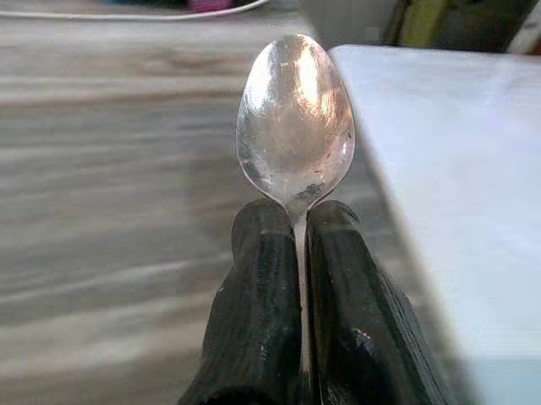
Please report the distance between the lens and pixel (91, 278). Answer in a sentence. From the viewpoint of this photo, pixel (91, 278) is 0.113 meters away.
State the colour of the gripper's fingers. Black
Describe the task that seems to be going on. The gripper is holding a spoon above a surface, perhaps to pick it up or move it.
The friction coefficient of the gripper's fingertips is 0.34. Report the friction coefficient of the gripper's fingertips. The friction coefficient of the gripper's fingertips is 0.34.
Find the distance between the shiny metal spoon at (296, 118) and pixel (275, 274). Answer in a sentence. A string stretched from the shiny metal spoon at (296, 118) to pixel (275, 274) would measure 0.068 meters.
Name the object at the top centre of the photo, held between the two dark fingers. A metal spoon
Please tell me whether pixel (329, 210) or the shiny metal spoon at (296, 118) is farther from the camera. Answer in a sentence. Of pixel (329, 210) and the shiny metal spoon at (296, 118), the more remote from the camera is the shiny metal spoon at (296, 118).
